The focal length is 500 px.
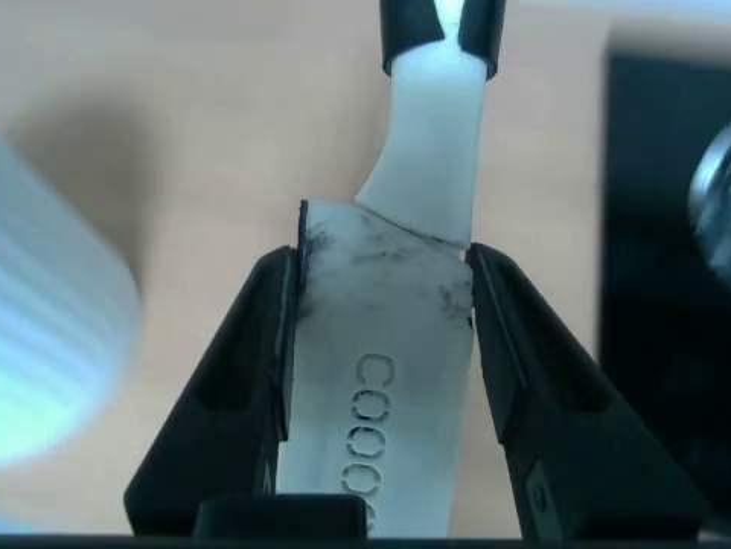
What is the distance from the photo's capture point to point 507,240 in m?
0.42

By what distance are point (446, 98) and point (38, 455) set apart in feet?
1.23

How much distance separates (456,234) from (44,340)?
25.1cm

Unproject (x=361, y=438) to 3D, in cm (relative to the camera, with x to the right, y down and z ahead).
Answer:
(-0.1, 4.2, 12.9)

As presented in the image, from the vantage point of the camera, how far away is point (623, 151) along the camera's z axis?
18.05 inches

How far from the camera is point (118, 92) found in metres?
0.52

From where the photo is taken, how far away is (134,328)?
0.37 metres

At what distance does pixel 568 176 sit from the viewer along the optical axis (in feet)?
1.50

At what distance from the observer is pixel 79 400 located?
32.2cm

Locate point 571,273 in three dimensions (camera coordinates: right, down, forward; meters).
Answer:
(0.167, -0.001, 0.410)

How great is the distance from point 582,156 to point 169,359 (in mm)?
400

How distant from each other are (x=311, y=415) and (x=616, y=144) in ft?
1.45

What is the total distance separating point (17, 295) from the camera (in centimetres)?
24.6

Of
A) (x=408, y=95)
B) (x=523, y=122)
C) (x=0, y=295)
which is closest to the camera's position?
(x=408, y=95)

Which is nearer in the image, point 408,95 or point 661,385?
point 408,95

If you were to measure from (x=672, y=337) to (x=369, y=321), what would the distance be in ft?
1.14

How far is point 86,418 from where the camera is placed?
13.75 inches

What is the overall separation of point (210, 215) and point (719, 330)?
418 millimetres

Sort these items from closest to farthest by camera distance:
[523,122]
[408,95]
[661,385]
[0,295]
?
1. [408,95]
2. [0,295]
3. [661,385]
4. [523,122]

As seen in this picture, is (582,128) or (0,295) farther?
(582,128)

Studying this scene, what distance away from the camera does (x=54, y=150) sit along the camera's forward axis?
47.9 centimetres

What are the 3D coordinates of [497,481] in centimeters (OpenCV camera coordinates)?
(8.5, 13.4, 32.6)

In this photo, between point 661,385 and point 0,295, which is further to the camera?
point 661,385
